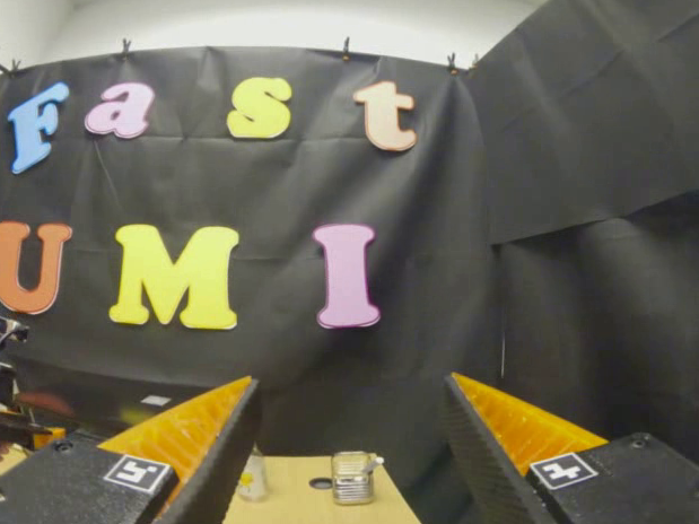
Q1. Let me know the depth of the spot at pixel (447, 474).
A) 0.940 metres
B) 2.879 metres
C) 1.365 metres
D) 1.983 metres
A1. A) 0.940 metres

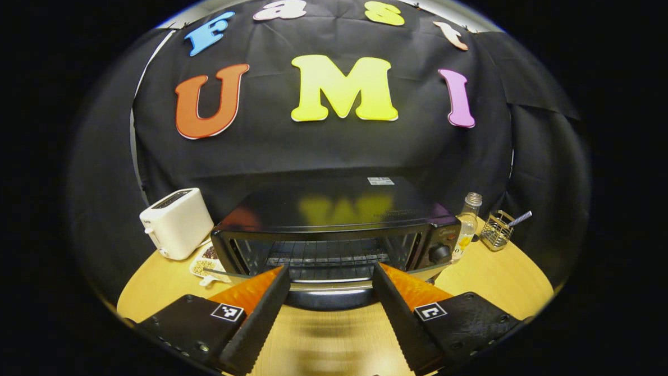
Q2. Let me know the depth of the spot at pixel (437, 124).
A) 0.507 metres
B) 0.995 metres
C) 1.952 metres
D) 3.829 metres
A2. A) 0.507 metres

